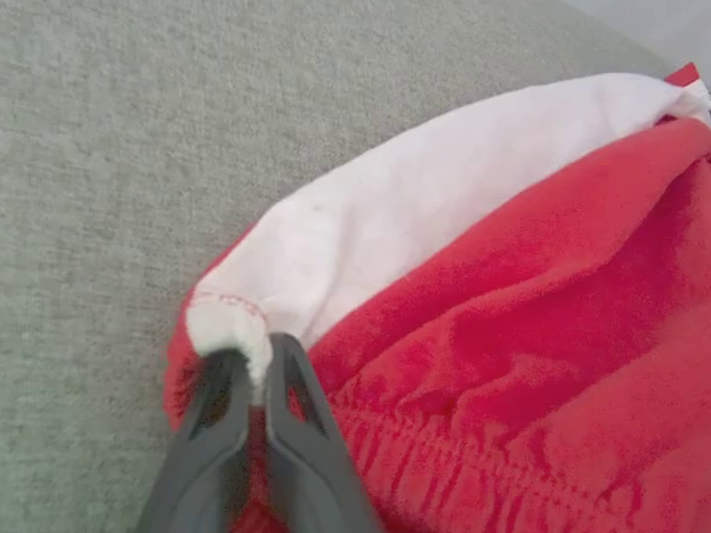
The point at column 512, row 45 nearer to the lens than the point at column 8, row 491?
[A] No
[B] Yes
A
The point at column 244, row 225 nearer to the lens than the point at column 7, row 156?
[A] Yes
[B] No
B
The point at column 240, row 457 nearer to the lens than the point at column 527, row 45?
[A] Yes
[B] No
A
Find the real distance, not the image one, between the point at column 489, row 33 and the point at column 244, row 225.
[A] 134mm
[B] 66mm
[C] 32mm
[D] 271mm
A
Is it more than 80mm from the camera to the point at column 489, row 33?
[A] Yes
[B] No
A
